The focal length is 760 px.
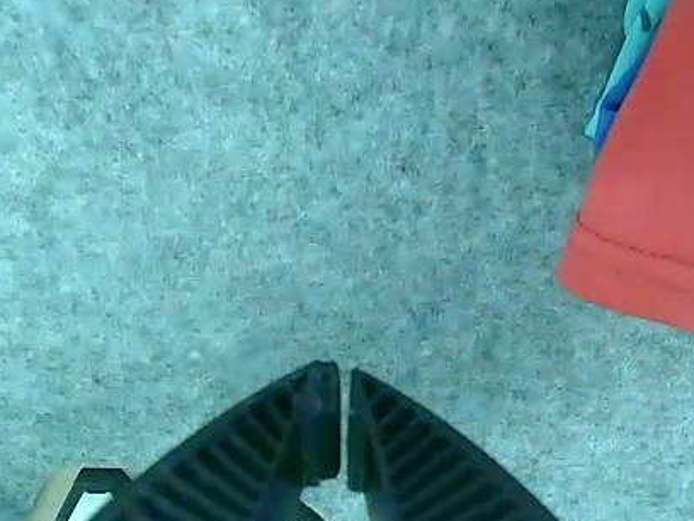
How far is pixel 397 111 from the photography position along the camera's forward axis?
0.665 feet

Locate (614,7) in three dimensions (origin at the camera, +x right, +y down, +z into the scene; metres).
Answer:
(0.066, -0.063, 0.187)

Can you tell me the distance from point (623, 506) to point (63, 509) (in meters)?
0.189

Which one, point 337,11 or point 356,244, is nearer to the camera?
point 337,11

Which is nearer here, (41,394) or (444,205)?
(444,205)

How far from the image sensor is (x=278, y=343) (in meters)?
0.235

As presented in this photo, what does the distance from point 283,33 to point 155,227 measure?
0.067 meters

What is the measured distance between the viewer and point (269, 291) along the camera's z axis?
0.228 meters

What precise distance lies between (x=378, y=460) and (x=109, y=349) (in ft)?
0.500

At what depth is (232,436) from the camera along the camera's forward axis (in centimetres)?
11.1

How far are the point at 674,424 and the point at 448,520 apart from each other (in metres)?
0.170

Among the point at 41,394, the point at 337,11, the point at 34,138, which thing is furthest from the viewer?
the point at 41,394

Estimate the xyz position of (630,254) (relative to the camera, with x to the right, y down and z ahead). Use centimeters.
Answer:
(6.4, -0.1, 16.9)

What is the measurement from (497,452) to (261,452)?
0.496 feet

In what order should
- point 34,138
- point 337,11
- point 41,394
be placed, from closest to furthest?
point 337,11 → point 34,138 → point 41,394

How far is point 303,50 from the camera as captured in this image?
0.649 feet

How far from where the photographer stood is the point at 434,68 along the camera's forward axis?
19.7 centimetres

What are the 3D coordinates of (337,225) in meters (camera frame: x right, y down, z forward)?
(-0.003, -0.010, 0.218)

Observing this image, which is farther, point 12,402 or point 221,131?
point 12,402

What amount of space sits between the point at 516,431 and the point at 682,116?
12.3 cm

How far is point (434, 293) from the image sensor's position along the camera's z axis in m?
0.224

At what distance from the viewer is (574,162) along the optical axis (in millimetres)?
204

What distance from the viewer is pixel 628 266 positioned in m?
0.170
